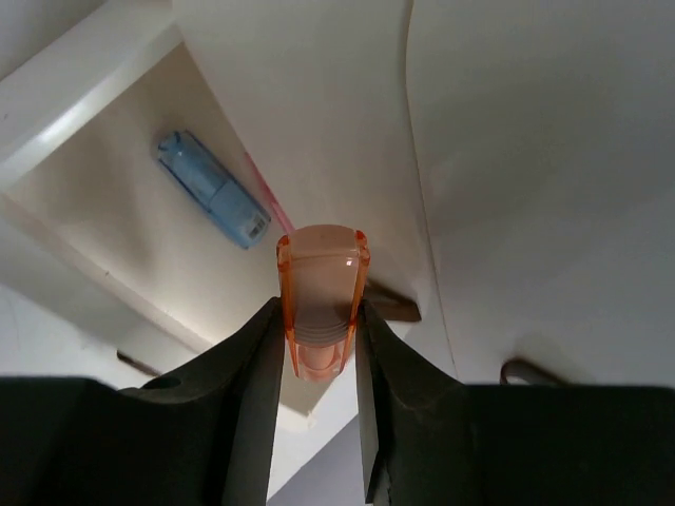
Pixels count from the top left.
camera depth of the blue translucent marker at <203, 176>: 20.8 cm.
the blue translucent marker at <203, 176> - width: 2.3 cm.
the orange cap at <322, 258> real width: 2.4 cm.
